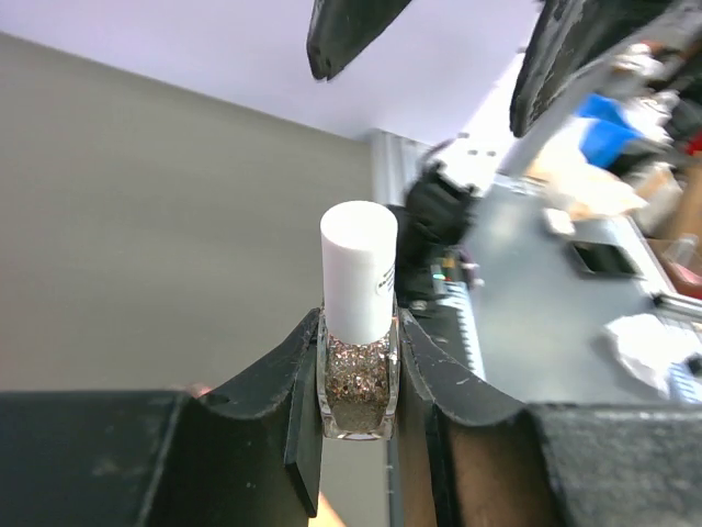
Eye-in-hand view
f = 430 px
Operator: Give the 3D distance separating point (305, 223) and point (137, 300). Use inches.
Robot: It's about 9.3 in.
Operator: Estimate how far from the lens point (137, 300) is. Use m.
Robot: Looks like 0.432 m.
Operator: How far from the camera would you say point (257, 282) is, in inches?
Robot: Somewhere near 19.5 in.
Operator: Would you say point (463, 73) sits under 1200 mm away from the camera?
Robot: Yes.
